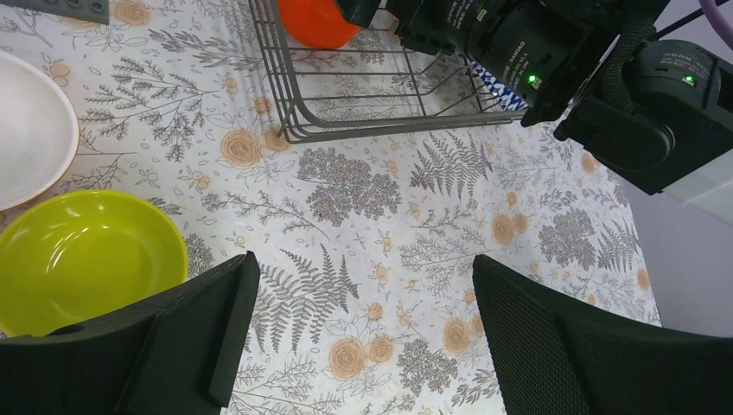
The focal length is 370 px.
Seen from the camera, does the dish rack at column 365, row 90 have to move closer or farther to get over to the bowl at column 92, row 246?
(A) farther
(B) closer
B
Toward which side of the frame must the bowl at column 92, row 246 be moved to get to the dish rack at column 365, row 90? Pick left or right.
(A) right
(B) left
A
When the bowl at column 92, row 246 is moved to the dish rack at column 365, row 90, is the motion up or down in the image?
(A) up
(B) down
A
